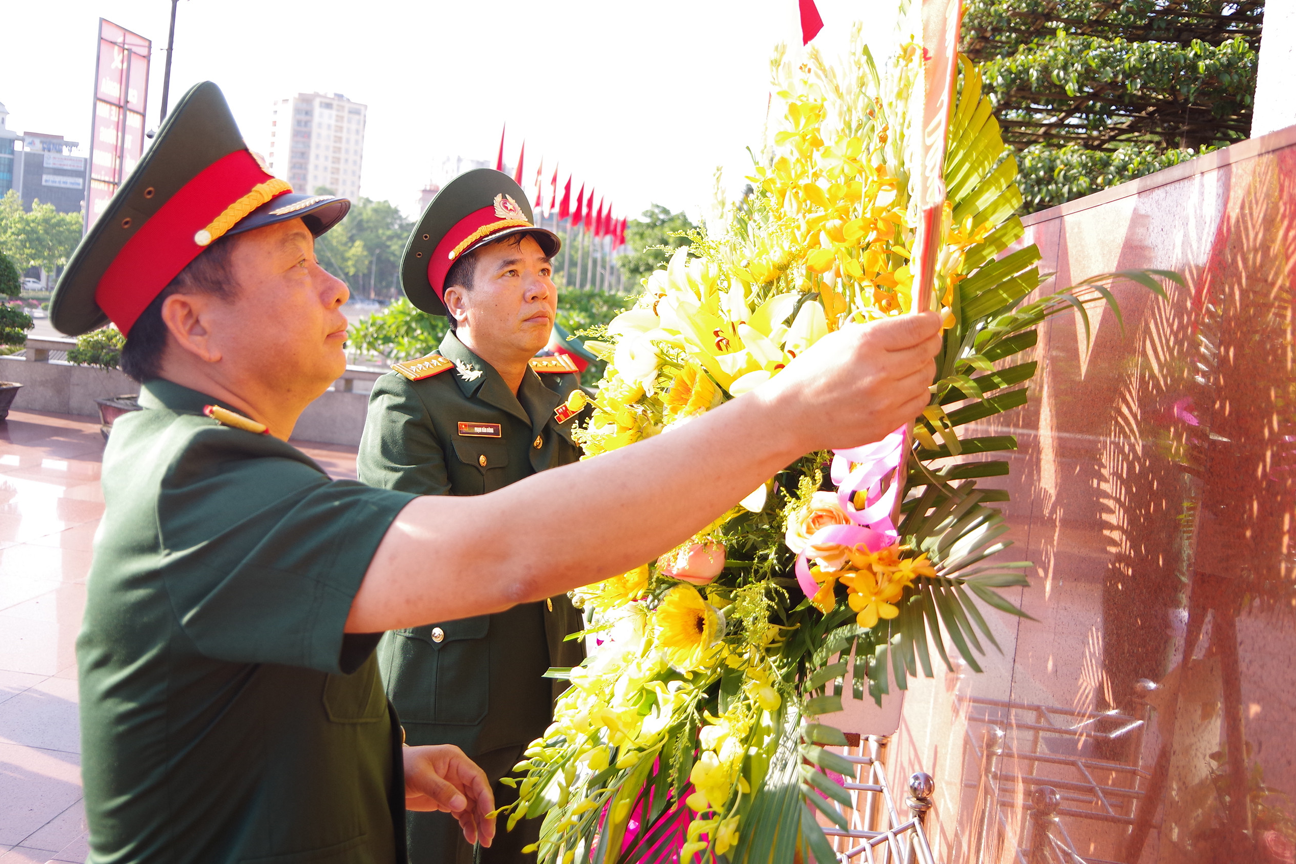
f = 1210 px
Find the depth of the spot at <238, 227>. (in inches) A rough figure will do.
That's 50 in.
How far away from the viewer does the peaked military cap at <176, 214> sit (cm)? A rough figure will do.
That's 125 cm.
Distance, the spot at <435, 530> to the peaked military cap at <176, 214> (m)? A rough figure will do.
Close to 0.48 m.
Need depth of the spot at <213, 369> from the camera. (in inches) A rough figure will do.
The camera is 50 in from the spot at <213, 369>.
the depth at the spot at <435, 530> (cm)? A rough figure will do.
Roughly 102 cm from the viewpoint.
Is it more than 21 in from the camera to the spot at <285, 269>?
yes
